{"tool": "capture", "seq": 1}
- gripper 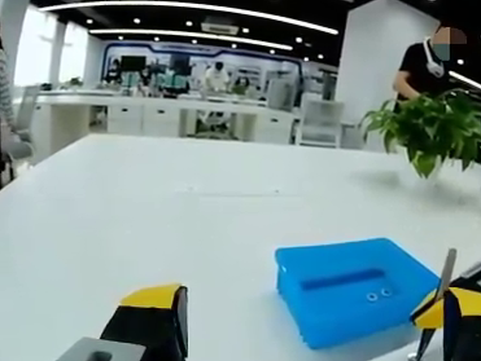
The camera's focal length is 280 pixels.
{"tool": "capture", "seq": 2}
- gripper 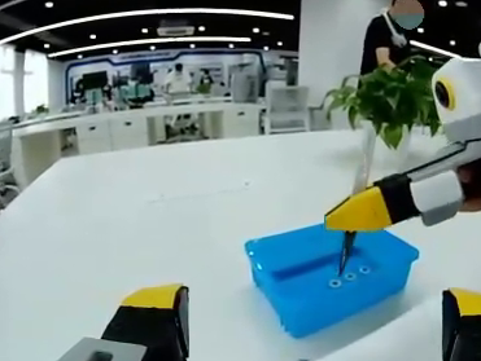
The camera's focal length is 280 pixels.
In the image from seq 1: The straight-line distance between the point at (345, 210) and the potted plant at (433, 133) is 30.9cm.
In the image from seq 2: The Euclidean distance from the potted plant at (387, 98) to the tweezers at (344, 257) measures 56.8cm.
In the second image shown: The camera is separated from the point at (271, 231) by 43.7cm.
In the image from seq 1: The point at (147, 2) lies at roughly 405.1cm from the camera.
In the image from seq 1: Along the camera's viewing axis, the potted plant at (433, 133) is 55.1cm out.
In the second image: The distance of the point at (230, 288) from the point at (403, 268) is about 20.1cm.
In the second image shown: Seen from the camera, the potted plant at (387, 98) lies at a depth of 60.9cm.
